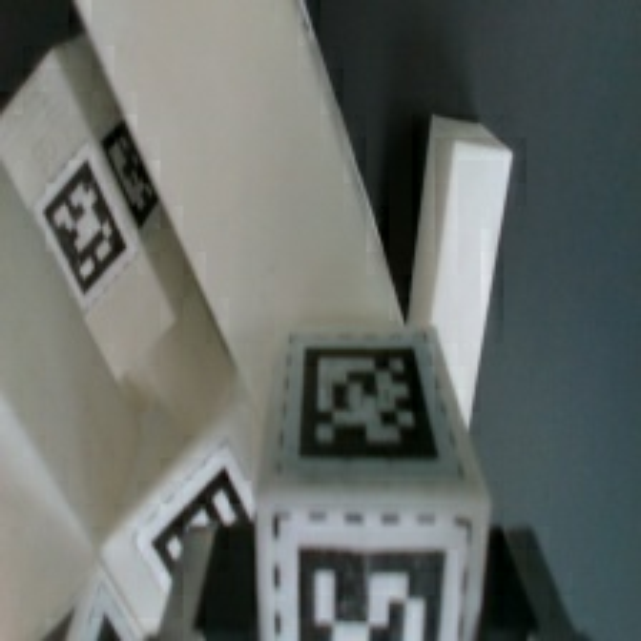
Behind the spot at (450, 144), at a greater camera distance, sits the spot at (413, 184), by 3.2cm.
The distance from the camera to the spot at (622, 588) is 23.8cm.
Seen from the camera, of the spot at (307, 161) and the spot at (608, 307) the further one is the spot at (608, 307).
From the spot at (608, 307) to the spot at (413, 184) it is 9.5cm.
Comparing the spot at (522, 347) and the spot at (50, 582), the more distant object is the spot at (522, 347).
